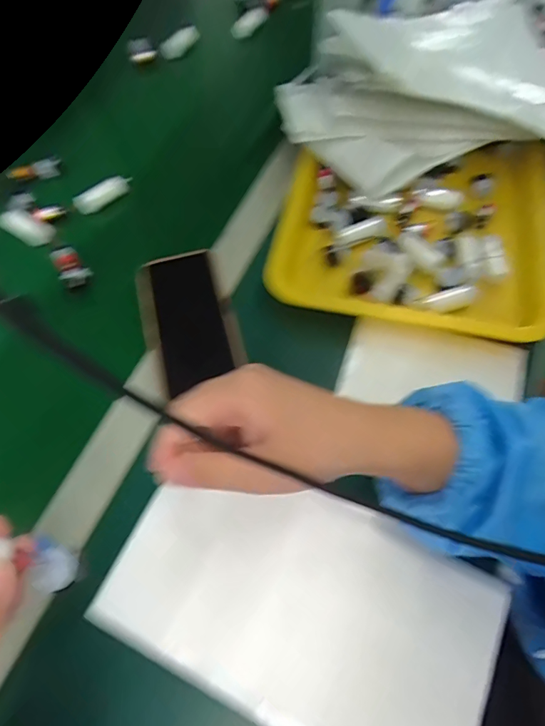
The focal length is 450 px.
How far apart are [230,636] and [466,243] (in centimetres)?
40.5

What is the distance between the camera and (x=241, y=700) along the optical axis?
29.8 cm

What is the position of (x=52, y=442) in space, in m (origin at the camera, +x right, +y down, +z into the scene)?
(-0.228, 0.082, 0.471)

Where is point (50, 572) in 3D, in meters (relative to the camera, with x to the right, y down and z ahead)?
(-0.113, 0.106, 0.230)

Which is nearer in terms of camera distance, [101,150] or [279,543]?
[279,543]

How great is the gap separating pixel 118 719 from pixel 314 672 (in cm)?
13.7

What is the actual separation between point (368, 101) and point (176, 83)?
1.711 ft

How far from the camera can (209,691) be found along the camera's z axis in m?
0.301

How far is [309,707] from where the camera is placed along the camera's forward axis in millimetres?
298

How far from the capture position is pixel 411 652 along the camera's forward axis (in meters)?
0.312

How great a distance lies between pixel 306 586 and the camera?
1.076 ft

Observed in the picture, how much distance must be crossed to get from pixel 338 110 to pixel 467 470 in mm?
406

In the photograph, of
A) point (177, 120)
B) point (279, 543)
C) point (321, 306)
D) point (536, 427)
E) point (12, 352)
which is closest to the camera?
point (536, 427)

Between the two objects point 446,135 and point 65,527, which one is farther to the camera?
point 446,135

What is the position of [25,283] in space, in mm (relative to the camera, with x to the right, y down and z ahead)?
(-256, -82, 471)

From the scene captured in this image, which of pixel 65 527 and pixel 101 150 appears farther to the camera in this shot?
pixel 101 150

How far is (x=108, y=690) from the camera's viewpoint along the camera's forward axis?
0.313m

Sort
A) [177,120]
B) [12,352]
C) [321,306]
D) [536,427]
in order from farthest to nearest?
[177,120]
[12,352]
[321,306]
[536,427]

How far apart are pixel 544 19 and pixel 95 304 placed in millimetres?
684

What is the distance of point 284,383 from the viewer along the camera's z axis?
0.287m

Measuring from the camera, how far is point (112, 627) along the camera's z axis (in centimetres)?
31.0

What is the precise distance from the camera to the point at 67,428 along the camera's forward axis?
0.474 m

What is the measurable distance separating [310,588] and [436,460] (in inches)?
5.36
